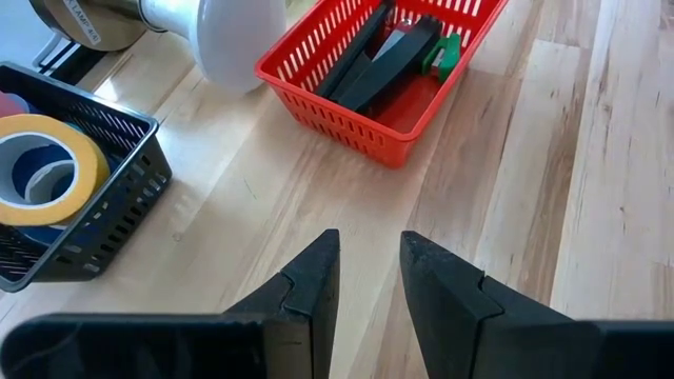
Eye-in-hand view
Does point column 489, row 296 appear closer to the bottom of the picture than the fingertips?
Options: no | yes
yes
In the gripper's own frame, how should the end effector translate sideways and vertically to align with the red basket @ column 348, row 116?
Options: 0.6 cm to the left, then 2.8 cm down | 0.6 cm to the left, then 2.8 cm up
0.6 cm to the left, then 2.8 cm up
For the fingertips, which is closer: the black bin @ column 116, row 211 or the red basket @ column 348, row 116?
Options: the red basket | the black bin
the red basket
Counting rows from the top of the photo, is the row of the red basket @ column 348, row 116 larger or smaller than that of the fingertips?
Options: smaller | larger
smaller
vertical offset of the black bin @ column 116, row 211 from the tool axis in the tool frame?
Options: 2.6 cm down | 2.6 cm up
2.6 cm down
